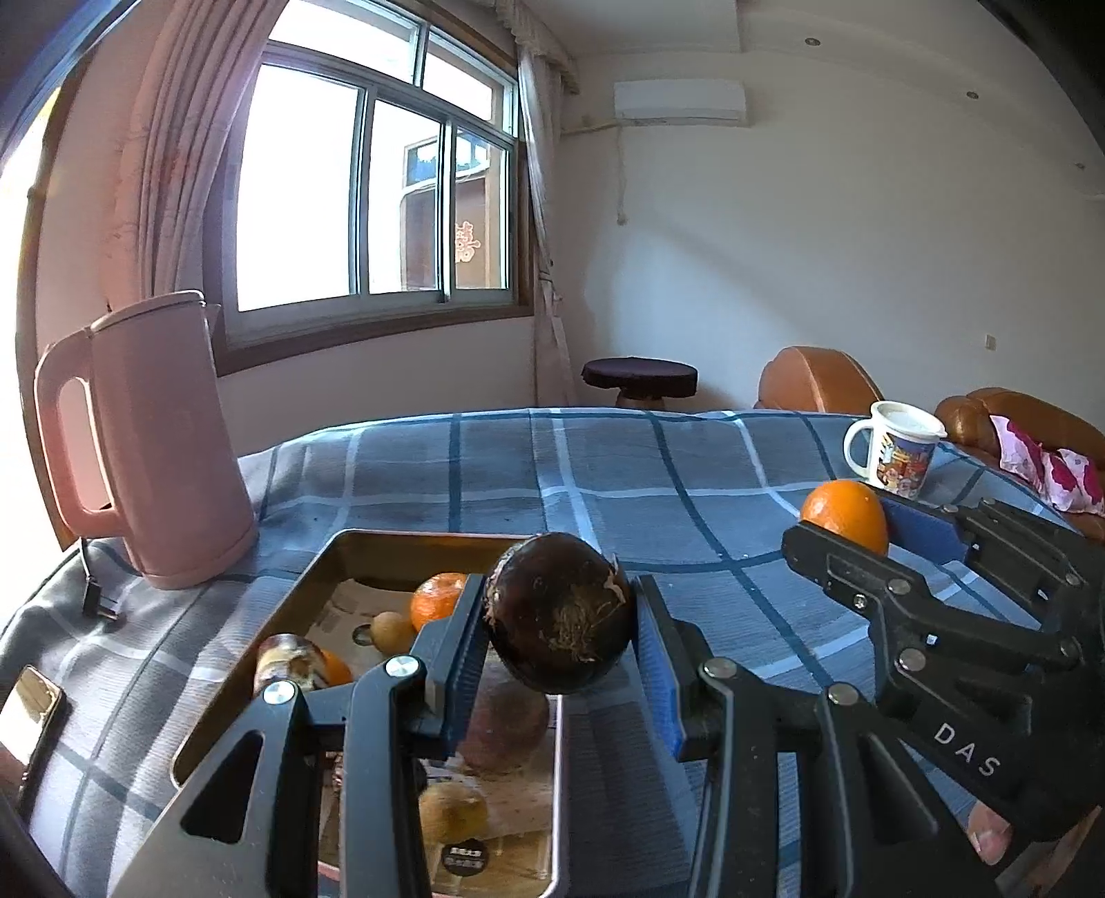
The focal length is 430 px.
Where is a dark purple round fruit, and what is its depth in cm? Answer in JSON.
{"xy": [561, 610], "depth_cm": 9.9}
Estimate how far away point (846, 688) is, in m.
0.063
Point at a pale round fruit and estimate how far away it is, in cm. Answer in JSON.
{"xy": [388, 628], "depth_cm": 20.5}
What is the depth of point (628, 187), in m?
2.134
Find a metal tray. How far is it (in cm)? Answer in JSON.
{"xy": [407, 537], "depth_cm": 24.8}
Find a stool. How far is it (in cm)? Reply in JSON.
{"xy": [639, 380], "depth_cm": 205.8}
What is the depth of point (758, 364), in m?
2.279
